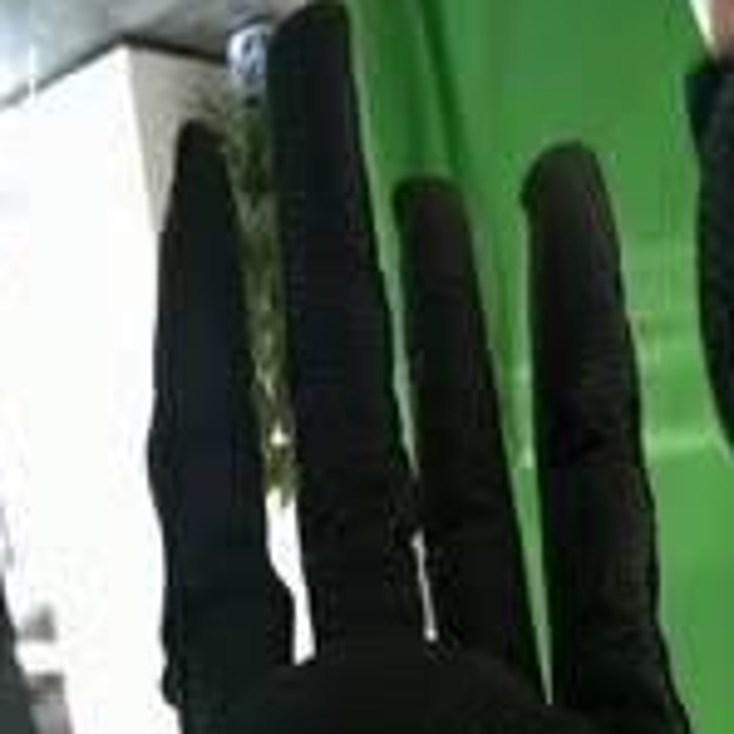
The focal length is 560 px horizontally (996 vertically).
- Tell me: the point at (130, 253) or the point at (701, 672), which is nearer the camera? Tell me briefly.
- Closer: the point at (701, 672)
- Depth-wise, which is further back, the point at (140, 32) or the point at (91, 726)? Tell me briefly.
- The point at (91, 726) sits farther back.
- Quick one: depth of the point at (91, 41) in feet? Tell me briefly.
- Estimated at 8.4 ft.
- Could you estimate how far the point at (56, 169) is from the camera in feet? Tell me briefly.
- Roughly 8.9 ft.
